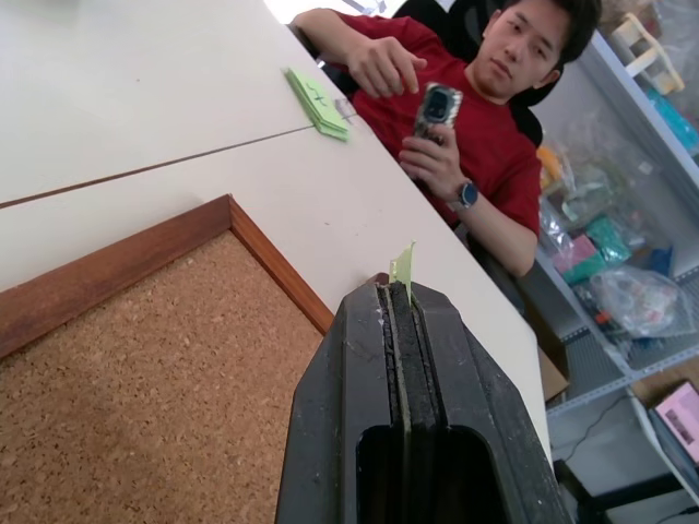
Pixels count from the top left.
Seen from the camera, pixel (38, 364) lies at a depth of 13cm.
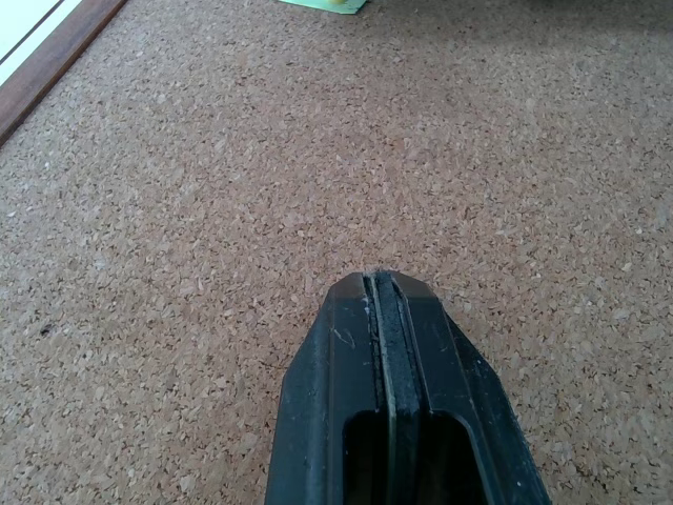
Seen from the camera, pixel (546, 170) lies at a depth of 12cm.
